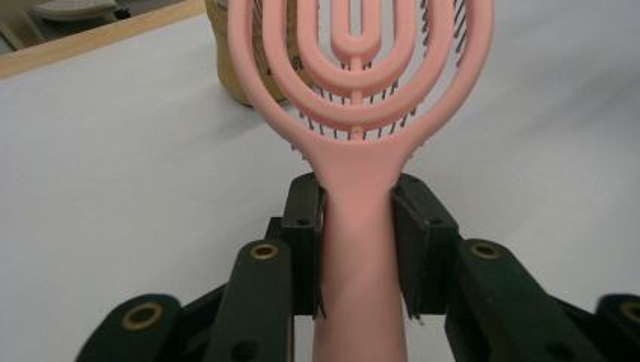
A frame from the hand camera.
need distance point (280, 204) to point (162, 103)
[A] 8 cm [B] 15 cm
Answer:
B
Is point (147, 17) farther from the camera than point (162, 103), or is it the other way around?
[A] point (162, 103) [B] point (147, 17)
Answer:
B
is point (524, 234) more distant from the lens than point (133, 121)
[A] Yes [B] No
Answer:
B
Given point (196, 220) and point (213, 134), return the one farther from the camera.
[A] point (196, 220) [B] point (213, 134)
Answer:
B
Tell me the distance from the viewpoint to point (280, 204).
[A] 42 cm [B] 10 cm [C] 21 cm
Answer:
C
